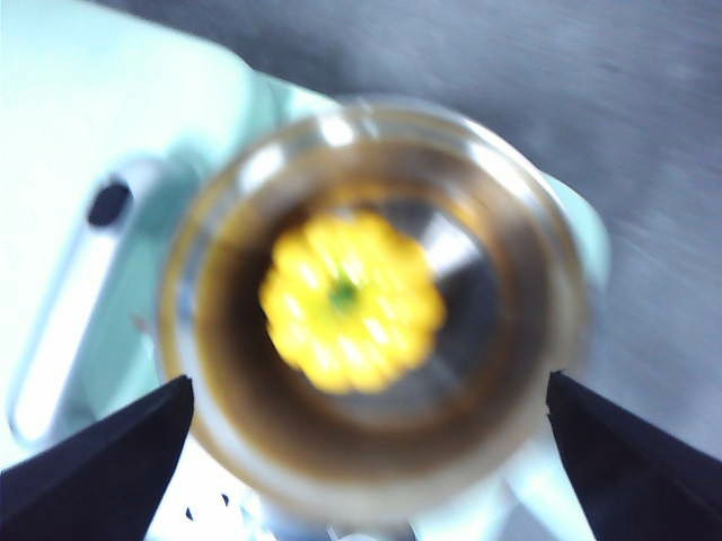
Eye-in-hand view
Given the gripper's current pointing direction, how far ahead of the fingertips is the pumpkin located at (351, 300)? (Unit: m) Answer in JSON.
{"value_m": 0.088}
